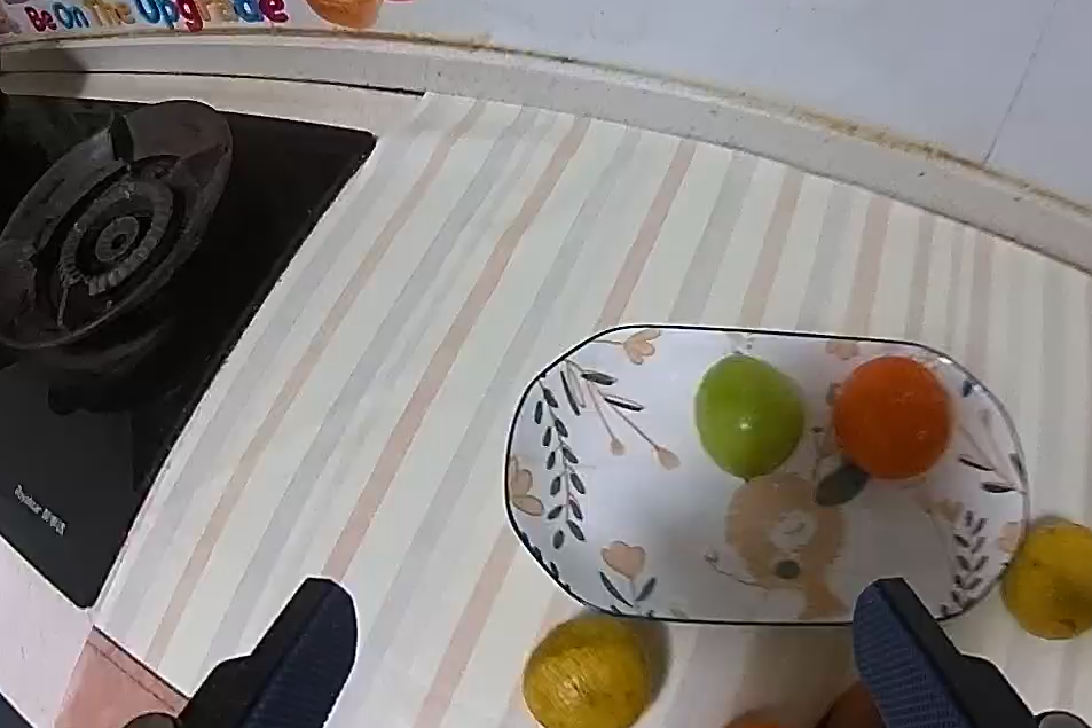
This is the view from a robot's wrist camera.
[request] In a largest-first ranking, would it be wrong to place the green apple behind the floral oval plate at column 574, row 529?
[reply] No.
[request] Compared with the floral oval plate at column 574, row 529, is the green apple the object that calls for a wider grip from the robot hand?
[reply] No.
